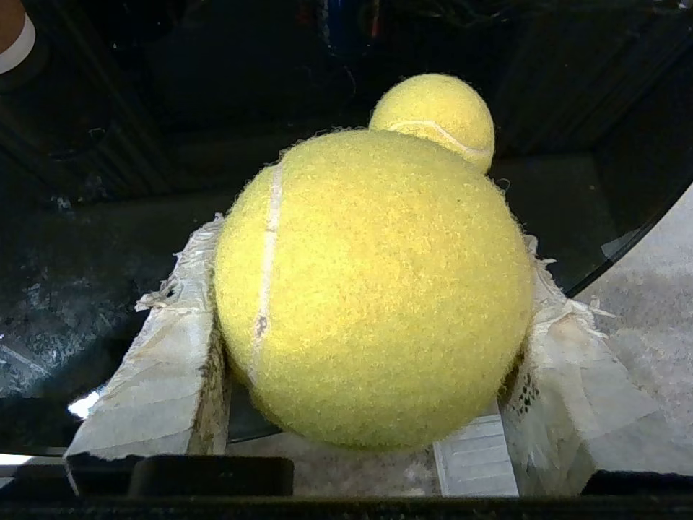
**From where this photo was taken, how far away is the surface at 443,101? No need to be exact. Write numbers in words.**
nine inches

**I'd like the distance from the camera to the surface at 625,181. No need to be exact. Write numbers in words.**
eleven inches

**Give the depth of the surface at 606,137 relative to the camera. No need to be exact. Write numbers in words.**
twelve inches

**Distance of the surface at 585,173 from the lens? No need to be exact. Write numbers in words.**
eleven inches

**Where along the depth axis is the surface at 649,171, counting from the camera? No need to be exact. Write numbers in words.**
eleven inches

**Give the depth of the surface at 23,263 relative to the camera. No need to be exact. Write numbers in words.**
ten inches

